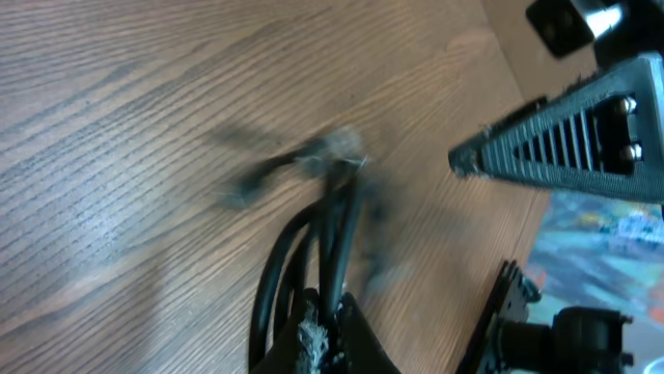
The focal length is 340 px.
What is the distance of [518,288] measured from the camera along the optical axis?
55.6 cm

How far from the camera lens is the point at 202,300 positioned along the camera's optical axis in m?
0.265

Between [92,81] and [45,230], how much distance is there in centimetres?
11.1

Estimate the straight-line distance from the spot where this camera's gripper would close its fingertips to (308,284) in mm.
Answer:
243

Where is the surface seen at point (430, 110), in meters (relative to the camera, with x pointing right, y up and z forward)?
(0.153, 0.121, 0.530)

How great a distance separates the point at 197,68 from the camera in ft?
0.986

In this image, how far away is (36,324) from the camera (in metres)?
0.203

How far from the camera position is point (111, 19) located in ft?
0.865

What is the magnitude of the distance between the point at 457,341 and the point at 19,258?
1.544 feet

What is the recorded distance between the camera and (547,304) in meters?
1.068

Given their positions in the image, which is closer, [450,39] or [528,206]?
[450,39]

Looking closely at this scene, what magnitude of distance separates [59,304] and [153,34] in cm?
21.6

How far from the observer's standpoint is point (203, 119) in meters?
0.295

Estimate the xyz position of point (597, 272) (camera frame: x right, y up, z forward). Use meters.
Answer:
(0.749, -0.241, 0.946)

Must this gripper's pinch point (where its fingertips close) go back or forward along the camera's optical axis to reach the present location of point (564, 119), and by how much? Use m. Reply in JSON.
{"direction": "forward", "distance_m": 0.063}

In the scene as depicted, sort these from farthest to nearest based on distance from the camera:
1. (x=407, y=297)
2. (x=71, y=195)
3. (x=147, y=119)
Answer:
1. (x=407, y=297)
2. (x=147, y=119)
3. (x=71, y=195)

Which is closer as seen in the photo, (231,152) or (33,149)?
(33,149)

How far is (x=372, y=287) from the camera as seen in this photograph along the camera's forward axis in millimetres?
381

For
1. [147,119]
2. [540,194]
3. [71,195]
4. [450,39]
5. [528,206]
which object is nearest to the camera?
[71,195]

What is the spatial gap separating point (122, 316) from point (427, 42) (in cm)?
56.8

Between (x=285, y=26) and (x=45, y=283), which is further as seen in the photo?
(x=285, y=26)

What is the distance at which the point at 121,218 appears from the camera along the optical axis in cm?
24.1

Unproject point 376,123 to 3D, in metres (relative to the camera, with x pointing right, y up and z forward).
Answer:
(0.056, 0.084, 0.441)

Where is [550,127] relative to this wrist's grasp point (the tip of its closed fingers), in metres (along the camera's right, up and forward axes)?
(0.105, 0.063, 0.064)

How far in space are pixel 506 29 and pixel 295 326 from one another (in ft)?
2.922

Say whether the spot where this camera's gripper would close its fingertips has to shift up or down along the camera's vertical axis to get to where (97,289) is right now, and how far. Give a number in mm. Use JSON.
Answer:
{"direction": "down", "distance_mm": 34}

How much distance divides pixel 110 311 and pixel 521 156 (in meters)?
0.269
